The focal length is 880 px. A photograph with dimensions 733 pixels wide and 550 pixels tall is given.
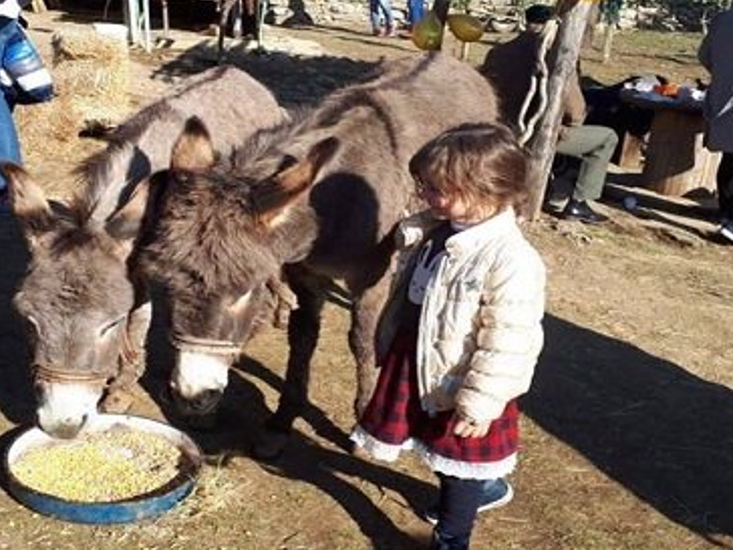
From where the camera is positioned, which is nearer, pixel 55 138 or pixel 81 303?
pixel 81 303

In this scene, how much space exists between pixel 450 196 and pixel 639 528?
181 centimetres

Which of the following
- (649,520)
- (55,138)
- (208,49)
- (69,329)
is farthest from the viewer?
(208,49)

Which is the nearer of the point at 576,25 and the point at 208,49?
the point at 576,25

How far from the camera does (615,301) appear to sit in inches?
245

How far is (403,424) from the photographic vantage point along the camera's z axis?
313 centimetres

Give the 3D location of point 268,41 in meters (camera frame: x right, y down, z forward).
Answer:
(-1.69, -4.04, 15.02)

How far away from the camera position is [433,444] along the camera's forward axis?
10.1 feet

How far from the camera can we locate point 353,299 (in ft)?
13.2

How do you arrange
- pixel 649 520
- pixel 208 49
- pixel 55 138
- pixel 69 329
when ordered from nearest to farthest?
pixel 69 329, pixel 649 520, pixel 55 138, pixel 208 49

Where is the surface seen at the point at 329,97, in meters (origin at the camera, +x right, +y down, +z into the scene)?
(-0.18, -0.88, 4.33)

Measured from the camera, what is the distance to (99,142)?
847cm

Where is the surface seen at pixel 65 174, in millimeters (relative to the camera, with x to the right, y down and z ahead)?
(-2658, -892, 7723)

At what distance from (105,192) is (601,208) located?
565 centimetres

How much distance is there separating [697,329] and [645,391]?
113 centimetres

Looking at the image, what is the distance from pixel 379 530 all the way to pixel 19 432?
1685 mm

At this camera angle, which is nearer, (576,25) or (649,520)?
(649,520)

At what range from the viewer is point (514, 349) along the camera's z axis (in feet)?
9.29

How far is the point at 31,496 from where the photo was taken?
334 centimetres

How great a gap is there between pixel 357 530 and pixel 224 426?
100 centimetres

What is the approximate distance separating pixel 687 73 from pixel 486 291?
14.9 m

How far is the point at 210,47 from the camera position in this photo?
46.5 feet

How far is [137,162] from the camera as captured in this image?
3.92 m
